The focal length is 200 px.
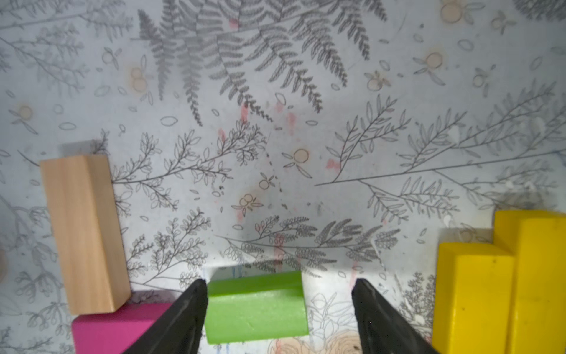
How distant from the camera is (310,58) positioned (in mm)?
117

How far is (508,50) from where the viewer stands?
10.9cm

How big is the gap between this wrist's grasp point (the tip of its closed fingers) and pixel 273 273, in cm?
3.4

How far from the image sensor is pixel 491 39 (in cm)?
10.9

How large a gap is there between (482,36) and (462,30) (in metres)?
0.011

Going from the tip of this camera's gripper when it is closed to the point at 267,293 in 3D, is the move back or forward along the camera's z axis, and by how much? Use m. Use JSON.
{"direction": "forward", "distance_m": 0.019}

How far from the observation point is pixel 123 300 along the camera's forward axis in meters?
0.126

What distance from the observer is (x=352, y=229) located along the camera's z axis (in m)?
0.123

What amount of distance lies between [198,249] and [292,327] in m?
0.072

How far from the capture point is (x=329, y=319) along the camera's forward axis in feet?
0.421

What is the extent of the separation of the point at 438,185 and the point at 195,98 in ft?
0.507

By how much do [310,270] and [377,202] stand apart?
0.189 feet

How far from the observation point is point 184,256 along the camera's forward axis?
0.427ft

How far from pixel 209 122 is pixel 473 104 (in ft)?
0.505

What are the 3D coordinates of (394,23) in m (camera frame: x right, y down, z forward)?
(0.065, -0.080, 0.112)

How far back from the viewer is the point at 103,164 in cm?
12.4

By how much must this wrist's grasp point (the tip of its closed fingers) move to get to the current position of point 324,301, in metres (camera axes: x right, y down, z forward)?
(0.028, 0.024, 0.032)

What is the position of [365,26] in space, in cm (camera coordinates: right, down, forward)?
(4.8, -8.0, 11.3)

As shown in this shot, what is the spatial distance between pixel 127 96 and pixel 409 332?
17.6 centimetres

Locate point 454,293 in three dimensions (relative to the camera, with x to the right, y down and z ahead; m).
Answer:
(0.095, 0.059, 0.108)

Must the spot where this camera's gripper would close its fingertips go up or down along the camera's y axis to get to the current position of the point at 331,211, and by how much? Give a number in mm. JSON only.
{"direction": "up", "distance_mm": 31}

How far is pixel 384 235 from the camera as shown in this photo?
4.79 inches
